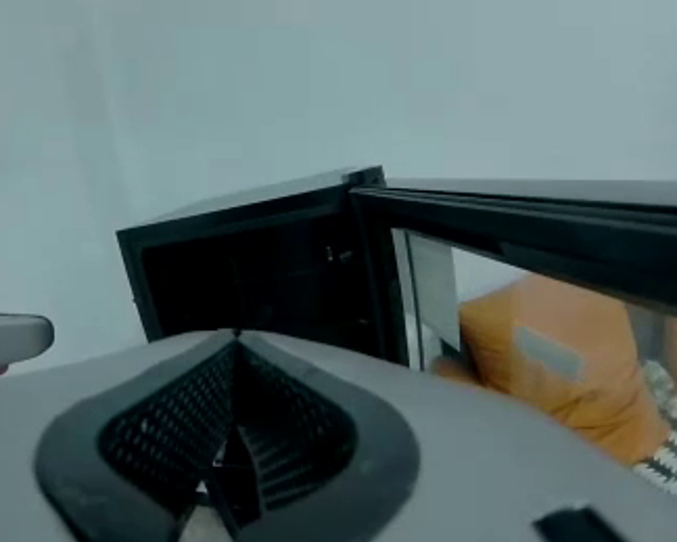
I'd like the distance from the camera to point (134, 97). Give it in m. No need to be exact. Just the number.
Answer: 0.59
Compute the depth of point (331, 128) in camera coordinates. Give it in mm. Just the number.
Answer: 649
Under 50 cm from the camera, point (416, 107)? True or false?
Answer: false
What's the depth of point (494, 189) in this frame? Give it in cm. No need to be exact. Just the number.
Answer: 18
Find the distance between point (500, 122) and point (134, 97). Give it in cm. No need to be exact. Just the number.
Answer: 89
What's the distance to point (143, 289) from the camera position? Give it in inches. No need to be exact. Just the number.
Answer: 16
